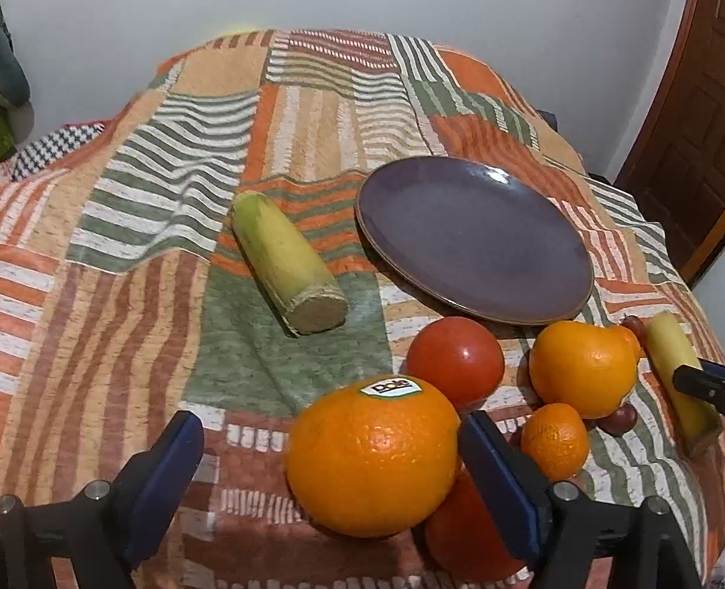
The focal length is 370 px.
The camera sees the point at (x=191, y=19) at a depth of 87.4 cm.
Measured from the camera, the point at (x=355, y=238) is 24.5 cm away.
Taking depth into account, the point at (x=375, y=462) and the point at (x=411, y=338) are 9.9 cm apart.
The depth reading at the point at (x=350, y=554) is 11.3 cm.
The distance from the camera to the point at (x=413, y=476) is 10.2 cm.
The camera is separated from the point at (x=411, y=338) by 19.5 cm.
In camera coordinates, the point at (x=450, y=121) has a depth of 41.8 cm.
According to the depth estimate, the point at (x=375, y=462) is 10.2 cm from the camera.
